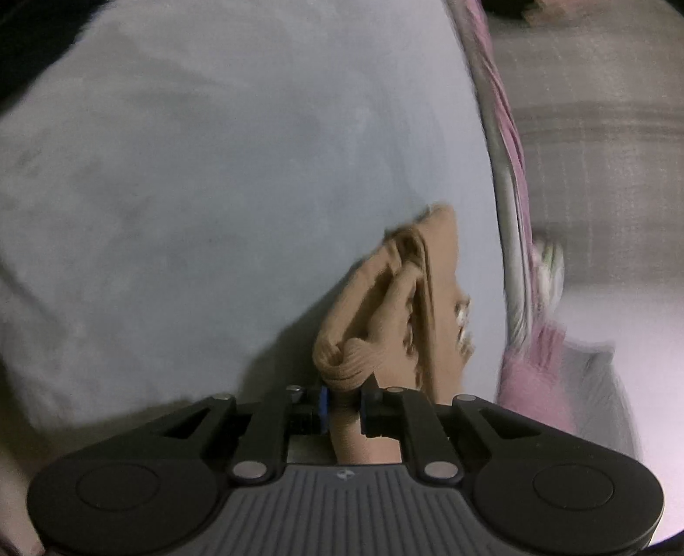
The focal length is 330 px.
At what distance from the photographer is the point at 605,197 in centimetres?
176.5

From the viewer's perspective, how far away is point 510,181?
0.929 meters

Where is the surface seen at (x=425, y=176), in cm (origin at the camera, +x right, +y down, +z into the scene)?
(7.8, -9.7, 29.2)

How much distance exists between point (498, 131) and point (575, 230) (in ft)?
5.515

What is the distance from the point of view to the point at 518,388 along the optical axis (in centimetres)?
85.4

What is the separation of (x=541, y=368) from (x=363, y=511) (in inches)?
56.48

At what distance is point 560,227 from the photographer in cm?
205.3

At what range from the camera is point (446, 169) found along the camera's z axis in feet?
1.209

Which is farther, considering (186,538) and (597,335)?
(597,335)

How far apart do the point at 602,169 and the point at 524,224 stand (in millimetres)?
1590

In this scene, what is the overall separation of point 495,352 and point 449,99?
0.602 metres

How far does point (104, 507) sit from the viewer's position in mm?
36

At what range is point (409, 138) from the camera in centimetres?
26.2

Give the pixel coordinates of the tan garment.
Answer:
[412, 300]

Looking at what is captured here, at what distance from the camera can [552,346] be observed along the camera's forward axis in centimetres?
131.9

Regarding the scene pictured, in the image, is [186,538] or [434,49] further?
[434,49]

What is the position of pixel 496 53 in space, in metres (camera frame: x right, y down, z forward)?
(1.093, -1.636, 1.735)

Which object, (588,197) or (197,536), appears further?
(588,197)
